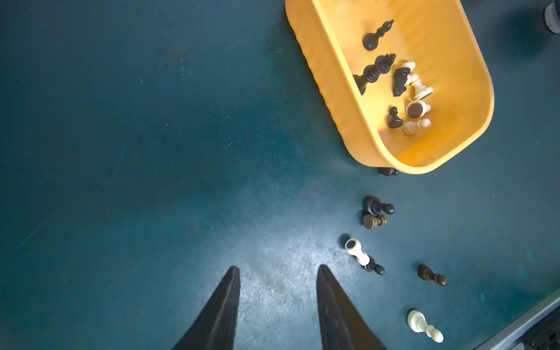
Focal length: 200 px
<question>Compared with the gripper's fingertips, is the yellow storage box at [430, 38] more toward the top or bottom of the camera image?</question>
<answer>top</answer>
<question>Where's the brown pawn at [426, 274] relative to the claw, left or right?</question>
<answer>right</answer>
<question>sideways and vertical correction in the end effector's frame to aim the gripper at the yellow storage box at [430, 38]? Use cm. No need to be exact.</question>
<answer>right: 18 centimetres, up: 11 centimetres</answer>
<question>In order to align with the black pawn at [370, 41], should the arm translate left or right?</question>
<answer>right</answer>
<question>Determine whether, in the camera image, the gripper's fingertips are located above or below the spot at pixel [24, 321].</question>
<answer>above</answer>
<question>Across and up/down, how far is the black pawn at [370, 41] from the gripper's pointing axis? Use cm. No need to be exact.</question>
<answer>right: 11 centimetres, up: 11 centimetres</answer>
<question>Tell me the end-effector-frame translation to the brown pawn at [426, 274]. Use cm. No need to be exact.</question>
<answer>right: 18 centimetres, down: 12 centimetres, forward: 10 centimetres</answer>
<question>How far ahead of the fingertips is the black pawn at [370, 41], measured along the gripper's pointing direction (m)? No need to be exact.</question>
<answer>0.22 metres</answer>
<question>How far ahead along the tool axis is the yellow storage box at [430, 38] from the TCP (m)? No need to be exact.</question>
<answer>0.21 metres</answer>
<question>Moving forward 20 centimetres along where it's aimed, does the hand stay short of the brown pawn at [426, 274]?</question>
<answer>no</answer>
